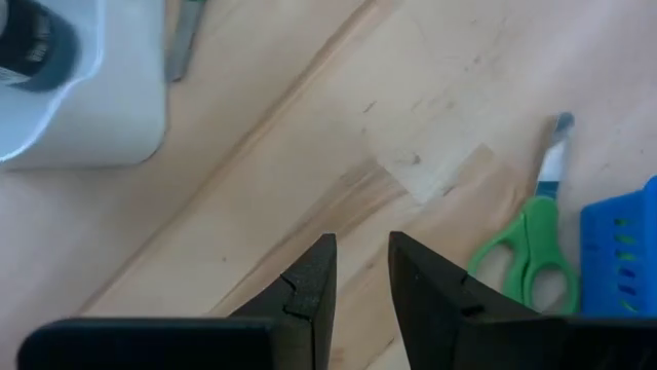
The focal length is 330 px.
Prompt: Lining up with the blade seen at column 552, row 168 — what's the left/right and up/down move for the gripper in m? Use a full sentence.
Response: Before approaching the blade seen at column 552, row 168, the arm must first move 0.111 metres right and 0.004 metres up.

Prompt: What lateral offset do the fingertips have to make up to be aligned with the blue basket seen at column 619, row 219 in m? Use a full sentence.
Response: Measured left/right from the fingertips, the blue basket sits 0.115 metres right.

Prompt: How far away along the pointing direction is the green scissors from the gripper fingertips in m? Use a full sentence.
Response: The along-axis distance from the fingertips to the green scissors works out to 0.060 metres.

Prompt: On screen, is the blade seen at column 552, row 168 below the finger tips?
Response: No.

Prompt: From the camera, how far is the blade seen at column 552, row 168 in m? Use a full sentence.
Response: From the lens, the blade seen at column 552, row 168 is about 0.181 metres away.

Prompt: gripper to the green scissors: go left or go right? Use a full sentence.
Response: In this image, the green scissors sit on the gripper's right.

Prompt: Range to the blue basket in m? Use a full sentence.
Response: The distance from the camera to the blue basket comes out to 0.144 metres.

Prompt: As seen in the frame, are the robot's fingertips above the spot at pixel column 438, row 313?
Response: Yes.

